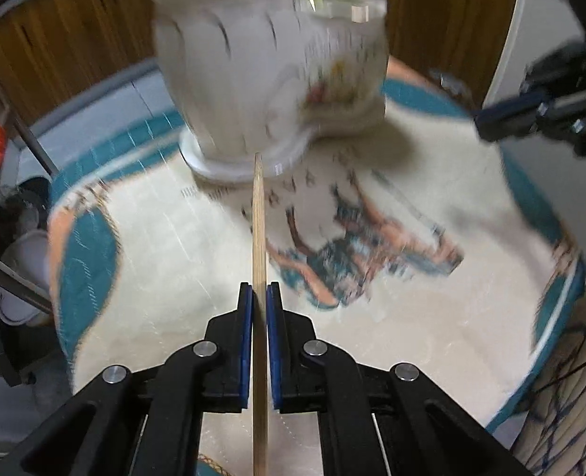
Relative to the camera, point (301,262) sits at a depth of 18 cm.
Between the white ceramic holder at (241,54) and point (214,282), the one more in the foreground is the white ceramic holder at (241,54).
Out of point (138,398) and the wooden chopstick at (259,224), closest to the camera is point (138,398).
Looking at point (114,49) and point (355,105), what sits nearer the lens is point (355,105).
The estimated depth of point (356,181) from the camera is 22 cm.
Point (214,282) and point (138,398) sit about 11 cm from each other.
